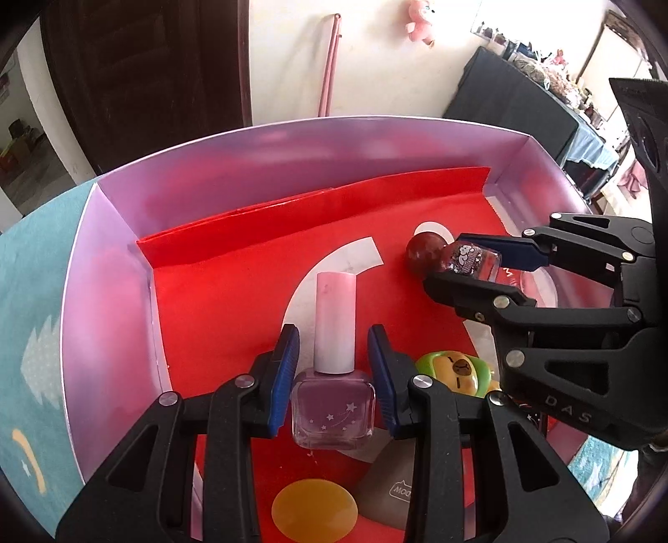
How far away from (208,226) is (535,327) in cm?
15.3

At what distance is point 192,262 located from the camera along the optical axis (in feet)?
0.447

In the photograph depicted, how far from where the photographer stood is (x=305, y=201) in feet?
0.449

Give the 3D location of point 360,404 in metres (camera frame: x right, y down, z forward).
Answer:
(0.012, 0.057, 0.096)

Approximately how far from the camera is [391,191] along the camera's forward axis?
15.8cm

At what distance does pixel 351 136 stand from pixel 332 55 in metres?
1.004

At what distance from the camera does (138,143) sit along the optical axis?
27.12 inches

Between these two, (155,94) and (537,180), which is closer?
(537,180)

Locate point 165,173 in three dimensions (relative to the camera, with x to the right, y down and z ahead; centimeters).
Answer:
(-8.0, -4.5, 9.9)

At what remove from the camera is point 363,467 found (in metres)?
0.100

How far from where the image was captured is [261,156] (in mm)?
114

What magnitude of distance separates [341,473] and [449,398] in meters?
0.077

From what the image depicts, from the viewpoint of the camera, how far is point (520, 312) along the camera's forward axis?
3.05 inches

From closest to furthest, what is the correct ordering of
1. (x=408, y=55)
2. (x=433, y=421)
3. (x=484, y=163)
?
(x=433, y=421)
(x=484, y=163)
(x=408, y=55)

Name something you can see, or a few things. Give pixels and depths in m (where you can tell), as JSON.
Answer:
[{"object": "box", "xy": [292, 146], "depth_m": 0.115}, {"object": "purple nail polish bottle", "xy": [332, 401], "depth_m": 0.095}, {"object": "teal cloth", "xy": [25, 292]}, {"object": "yellow disc", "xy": [315, 509]}]

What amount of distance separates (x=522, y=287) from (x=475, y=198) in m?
0.083

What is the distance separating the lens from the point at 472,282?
10.5 centimetres

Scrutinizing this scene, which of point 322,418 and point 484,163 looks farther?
point 484,163
